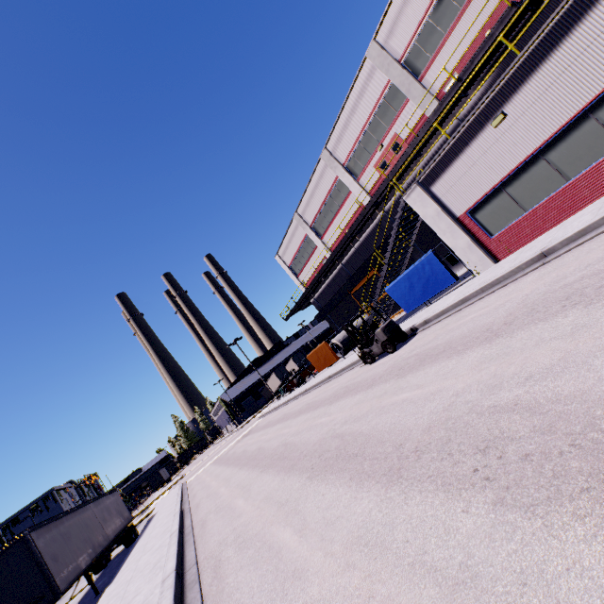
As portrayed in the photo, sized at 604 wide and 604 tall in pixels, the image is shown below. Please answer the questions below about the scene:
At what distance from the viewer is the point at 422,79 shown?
18.6 metres

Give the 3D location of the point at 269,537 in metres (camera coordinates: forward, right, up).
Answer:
(5.56, -0.60, -4.33)

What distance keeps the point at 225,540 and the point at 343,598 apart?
5.45m

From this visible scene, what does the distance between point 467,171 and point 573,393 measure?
37.3 ft

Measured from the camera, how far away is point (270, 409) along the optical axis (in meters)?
37.6

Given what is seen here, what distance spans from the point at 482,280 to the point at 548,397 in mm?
8865

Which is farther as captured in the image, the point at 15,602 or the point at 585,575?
the point at 15,602

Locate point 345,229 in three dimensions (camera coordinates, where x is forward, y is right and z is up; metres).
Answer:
(29.00, 4.21, 6.93)

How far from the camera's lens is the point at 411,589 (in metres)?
2.59

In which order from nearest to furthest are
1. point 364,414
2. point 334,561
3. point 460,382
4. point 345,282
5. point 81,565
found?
1. point 334,561
2. point 460,382
3. point 364,414
4. point 81,565
5. point 345,282

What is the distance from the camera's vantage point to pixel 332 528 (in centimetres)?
432

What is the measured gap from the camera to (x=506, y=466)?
9.95 feet

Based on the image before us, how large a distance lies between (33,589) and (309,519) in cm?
1353

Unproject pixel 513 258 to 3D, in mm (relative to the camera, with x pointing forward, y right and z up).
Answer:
(10766, 7553, 1564)

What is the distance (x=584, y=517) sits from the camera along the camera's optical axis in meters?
2.12

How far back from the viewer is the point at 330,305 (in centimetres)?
3425

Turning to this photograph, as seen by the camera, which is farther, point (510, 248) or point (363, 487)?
point (510, 248)

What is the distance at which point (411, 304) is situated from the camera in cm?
1697

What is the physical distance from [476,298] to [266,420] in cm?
2486

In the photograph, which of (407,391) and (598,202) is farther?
(598,202)

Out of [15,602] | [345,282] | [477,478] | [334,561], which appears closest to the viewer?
[477,478]

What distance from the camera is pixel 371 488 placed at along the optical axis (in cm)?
452

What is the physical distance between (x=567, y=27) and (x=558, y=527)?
1267 centimetres
